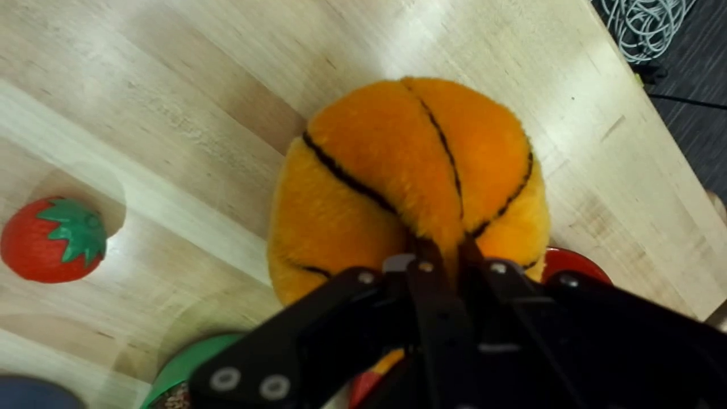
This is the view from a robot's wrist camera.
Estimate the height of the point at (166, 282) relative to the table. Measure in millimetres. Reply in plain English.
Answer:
Its height is 0mm.
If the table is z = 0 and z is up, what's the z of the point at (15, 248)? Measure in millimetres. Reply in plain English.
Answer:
It's 39mm up.
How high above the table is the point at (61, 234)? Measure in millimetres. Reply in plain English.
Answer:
It's 39mm up.
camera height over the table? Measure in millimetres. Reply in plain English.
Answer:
The camera is at 253mm.
